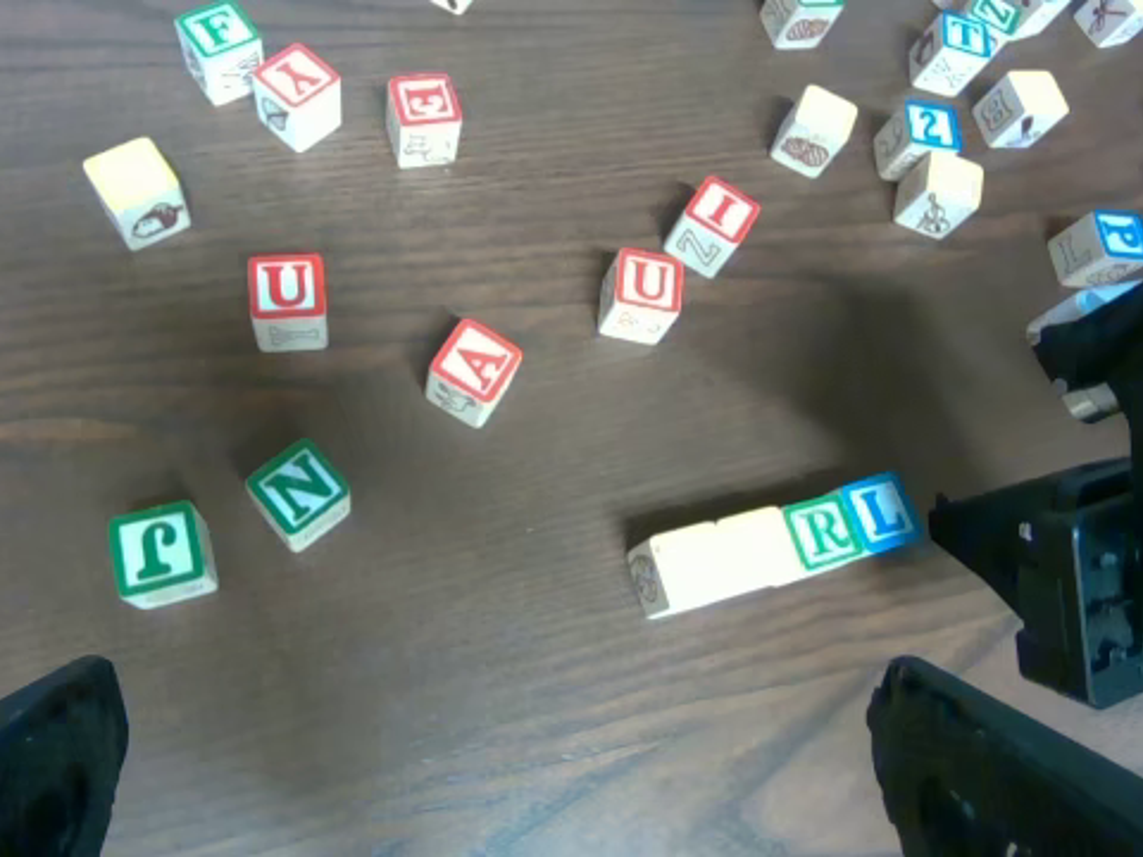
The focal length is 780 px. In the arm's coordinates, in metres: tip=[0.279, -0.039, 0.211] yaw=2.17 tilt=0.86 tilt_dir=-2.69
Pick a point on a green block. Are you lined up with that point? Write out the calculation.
Green block: pixel (298, 486)
Spot straight below the gripper: (393, 734)
Error right in the image ~ -0.041 m
Error up in the image ~ 0.085 m
Image right, in the arm's axes = (cos(yaw), sin(yaw)) = (cos(2.17), sin(2.17)) = (-0.564, 0.826)
Image up, in the arm's axes = (-sin(yaw), cos(yaw)) = (-0.826, -0.564)
Move = error right * image right + error up * image up = -0.041 * (-0.564, 0.826) + 0.085 * (-0.826, -0.564) = (-0.047, -0.082) m
New position = tip + move = (0.279, -0.039) + (-0.047, -0.082) = (0.232, -0.121) m
Length of the move = sqrt((-0.047)**2 + (-0.082)**2) = 0.095 m
Lined up (within 0.02 m)? 0.095 >= 0.02, so no
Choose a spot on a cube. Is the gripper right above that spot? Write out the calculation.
Cube: pixel (134, 179)
Spot straight below the gripper: (393, 734)
Error right in the image ~ -0.122 m
Error up in the image ~ 0.215 m
Image right, in the arm's axes = (cos(yaw), sin(yaw)) = (cos(2.17), sin(2.17)) = (-0.564, 0.826)
Image up, in the arm's axes = (-sin(yaw), cos(yaw)) = (-0.826, -0.564)
Move = error right * image right + error up * image up = -0.122 * (-0.564, 0.826) + 0.215 * (-0.826, -0.564) = (-0.109, -0.222) m
New position = tip + move = (0.279, -0.039) + (-0.109, -0.222) = (0.170, -0.261) m
Length of the move = sqrt((-0.109)**2 + (-0.222)**2) = 0.247 m
Lined up (within 0.02 m)? 0.247 >= 0.02, so no
